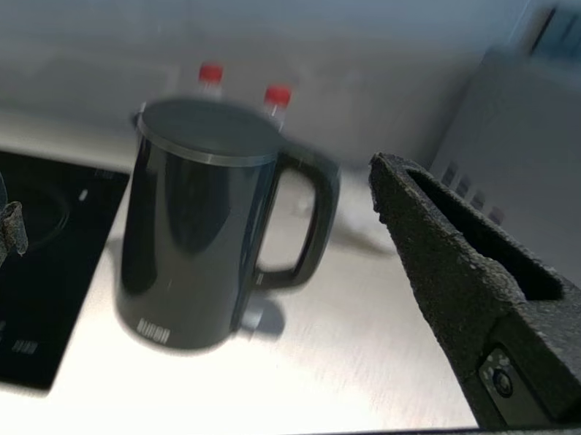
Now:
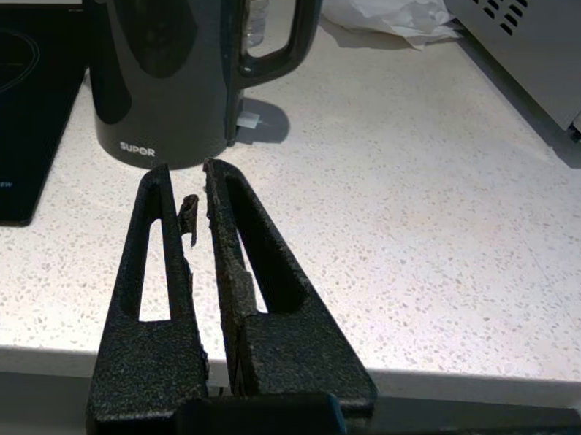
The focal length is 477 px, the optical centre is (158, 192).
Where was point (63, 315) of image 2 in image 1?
out of view
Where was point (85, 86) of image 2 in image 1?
[108, 254]
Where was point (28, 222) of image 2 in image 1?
[48, 390]
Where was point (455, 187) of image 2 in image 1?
[428, 406]
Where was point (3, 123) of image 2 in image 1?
[31, 280]
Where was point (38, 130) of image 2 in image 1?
[62, 292]
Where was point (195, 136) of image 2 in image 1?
[206, 325]
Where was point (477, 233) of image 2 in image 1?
out of view
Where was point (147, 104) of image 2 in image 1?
[170, 295]
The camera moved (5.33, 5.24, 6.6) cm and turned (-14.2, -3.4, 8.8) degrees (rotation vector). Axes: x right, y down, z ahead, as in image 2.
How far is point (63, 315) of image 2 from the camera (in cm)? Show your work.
Match in image 1: out of view, so can't triangulate
Estimated depth: about 32.5 cm
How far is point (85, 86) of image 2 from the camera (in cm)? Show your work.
Match in image 1: (108, 254)
Lens distortion: small
With the camera's turn undone = (108, 254) rotated by (14.2, 3.4, -8.8) degrees = (138, 140)
Shift in y = 140 - 86 = 54 px
Pixels from centre = 140 - 192 = -52 px
Depth = (focal length * move down - pixels from centre * move ahead) / shift = (477 * 5.24 - (-52) * 6.6) / 54 = (2499.48 - (-343.2)) / 54 = 2842.68 / 54 = 52.6 cm
